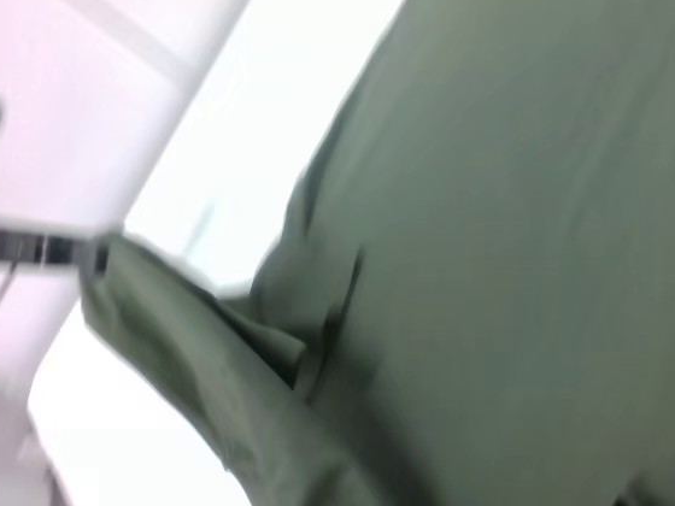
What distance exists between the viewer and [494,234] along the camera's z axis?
1.357ft

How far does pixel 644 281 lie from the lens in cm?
33.1

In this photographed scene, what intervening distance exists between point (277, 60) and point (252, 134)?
0.088m

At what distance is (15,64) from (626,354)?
2.310ft

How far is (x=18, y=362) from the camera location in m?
0.856

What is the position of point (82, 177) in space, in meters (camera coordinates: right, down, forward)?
(-0.295, -0.087, 0.850)

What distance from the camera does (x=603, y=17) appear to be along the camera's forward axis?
423mm

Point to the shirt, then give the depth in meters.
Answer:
(522,206), 0.407 meters

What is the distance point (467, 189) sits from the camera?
44.6cm

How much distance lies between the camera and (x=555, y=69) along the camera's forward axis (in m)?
0.435

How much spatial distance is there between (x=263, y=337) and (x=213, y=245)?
0.813 feet

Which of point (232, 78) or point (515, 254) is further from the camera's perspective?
point (232, 78)

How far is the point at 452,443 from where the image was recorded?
0.371 m

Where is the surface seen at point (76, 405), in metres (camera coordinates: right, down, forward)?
(-0.258, 0.151, 0.727)

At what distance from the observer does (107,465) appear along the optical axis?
2.058ft

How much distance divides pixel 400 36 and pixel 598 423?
1.195 feet

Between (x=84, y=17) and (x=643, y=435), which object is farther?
(x=84, y=17)

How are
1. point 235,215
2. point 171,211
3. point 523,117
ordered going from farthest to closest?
point 171,211
point 235,215
point 523,117
